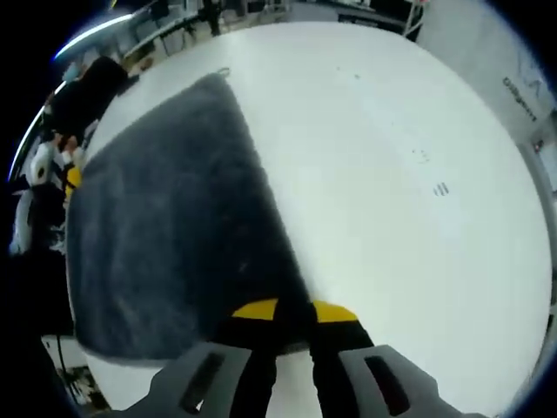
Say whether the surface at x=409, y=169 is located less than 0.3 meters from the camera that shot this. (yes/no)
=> Yes.
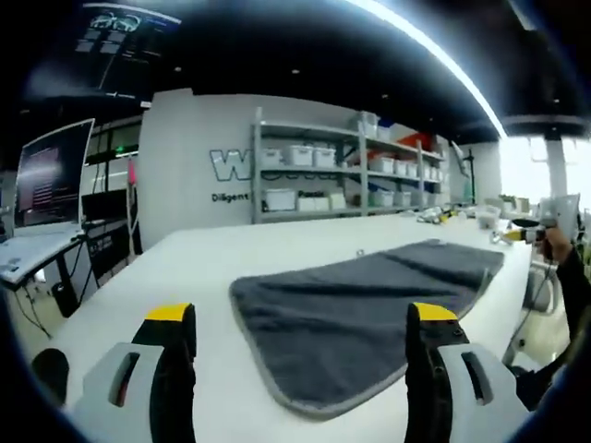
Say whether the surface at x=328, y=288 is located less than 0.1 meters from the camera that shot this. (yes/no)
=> No.
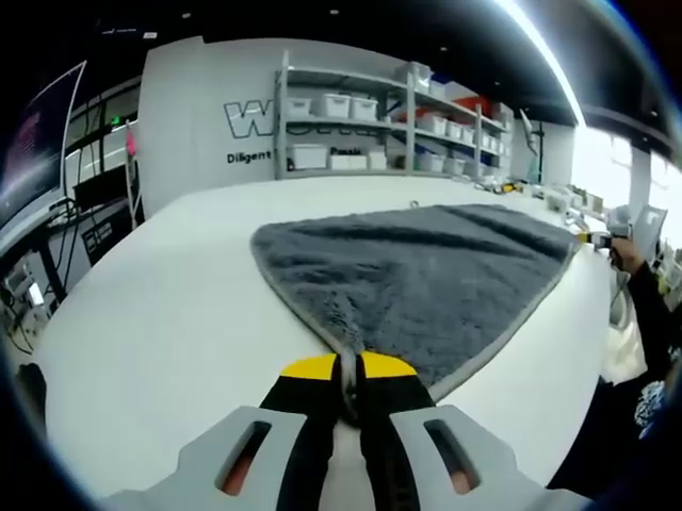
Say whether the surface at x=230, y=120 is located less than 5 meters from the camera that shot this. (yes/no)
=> Yes.
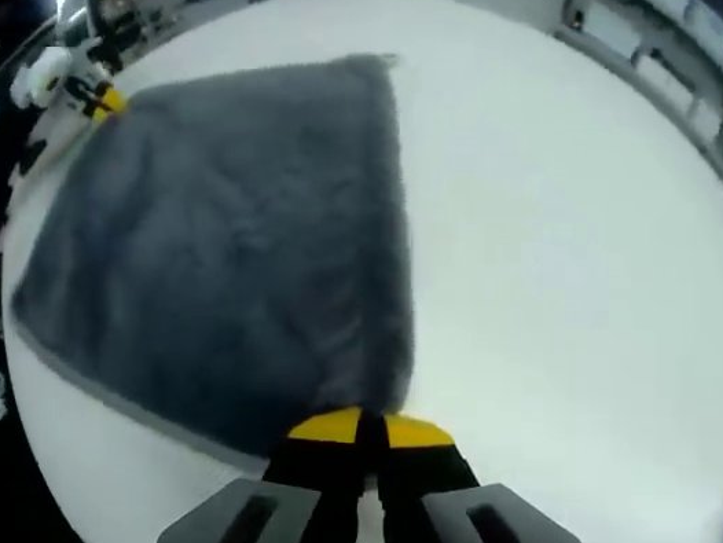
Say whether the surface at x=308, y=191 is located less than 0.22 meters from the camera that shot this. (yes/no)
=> Yes.
